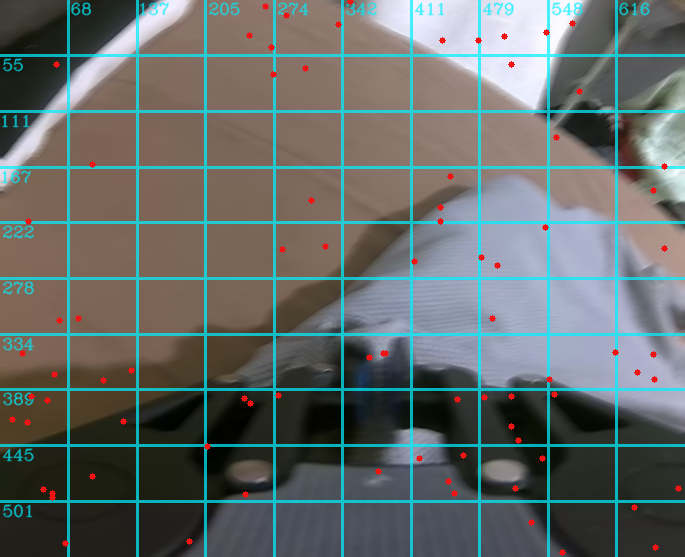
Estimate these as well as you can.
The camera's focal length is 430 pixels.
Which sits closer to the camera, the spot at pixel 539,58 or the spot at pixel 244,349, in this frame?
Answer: the spot at pixel 244,349
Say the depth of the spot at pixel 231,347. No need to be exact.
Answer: roughly 19 centimeters
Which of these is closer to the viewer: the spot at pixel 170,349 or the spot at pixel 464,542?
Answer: the spot at pixel 464,542
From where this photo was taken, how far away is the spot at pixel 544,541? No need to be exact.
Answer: roughly 5 centimeters
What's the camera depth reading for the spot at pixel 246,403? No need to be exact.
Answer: roughly 9 centimeters
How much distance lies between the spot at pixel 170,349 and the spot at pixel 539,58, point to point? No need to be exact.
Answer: roughly 75 centimeters
